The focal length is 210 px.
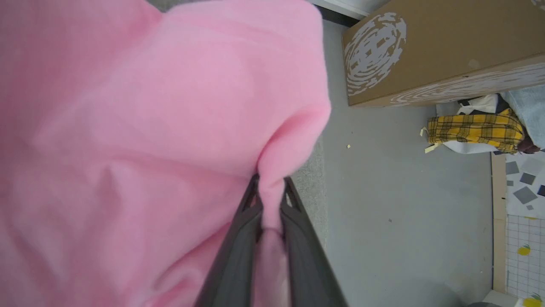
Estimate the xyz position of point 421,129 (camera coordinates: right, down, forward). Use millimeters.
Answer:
(618, -94, 845)

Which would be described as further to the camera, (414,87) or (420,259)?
(420,259)

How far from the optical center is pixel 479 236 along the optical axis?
1.061 meters

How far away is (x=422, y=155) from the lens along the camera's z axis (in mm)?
840

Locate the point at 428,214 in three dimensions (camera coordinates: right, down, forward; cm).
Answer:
(65.2, 25.7, 84.5)

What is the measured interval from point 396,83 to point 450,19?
0.542ft

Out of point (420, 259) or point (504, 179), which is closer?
point (420, 259)

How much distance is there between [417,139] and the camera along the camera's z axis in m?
0.833

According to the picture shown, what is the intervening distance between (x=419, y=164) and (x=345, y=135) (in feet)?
1.319

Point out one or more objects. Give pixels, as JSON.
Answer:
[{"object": "brown cardboard box", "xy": [434, 46]}, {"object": "garment", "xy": [128, 141]}, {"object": "yellow plaid cloth", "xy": [477, 130]}]

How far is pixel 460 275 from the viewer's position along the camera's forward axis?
96.2 centimetres

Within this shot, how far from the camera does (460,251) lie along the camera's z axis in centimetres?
96.1

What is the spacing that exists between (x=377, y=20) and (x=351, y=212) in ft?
1.875

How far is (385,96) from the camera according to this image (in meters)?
0.580

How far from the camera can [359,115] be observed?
2.301 ft

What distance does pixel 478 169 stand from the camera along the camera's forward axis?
42.65 inches

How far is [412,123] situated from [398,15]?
1.477 ft

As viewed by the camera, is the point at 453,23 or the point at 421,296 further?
the point at 421,296
